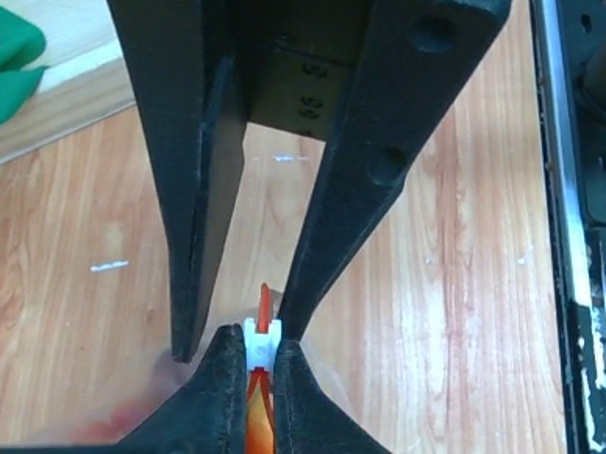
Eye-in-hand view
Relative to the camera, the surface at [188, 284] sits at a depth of 157 millimetres.
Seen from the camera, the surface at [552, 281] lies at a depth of 397 millimetres.
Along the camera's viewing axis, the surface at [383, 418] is 367 millimetres out.
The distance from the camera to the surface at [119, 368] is 383 millimetres.
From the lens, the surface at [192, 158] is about 139 millimetres away.
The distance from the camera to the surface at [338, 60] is 147 millimetres.
